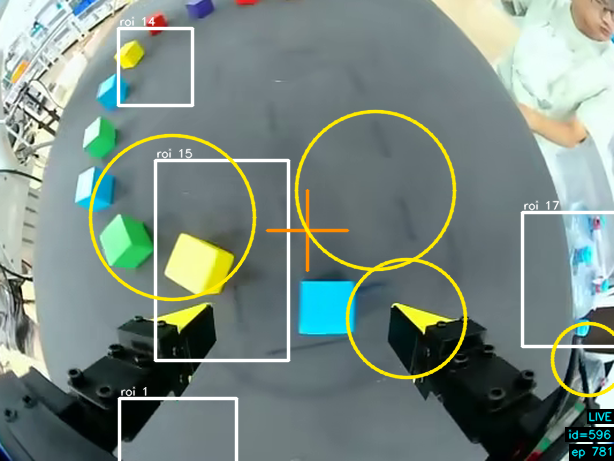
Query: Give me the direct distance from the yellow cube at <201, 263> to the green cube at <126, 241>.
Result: They're about 6.9 cm apart.
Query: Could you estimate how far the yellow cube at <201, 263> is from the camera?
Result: It's 13.4 cm away.
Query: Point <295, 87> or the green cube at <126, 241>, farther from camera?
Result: Point <295, 87>.
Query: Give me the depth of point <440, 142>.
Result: Roughly 17.6 cm.
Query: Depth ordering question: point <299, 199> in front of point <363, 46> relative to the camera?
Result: yes
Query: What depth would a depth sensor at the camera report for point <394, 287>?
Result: Somewhere near 15.7 cm.
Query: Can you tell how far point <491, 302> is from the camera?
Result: I'd say 14.9 cm.
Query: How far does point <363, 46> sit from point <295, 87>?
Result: Close to 10.1 cm.
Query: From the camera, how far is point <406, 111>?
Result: It's about 18.4 cm away.
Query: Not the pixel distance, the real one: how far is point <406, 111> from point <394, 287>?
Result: I'd say 15.0 cm.
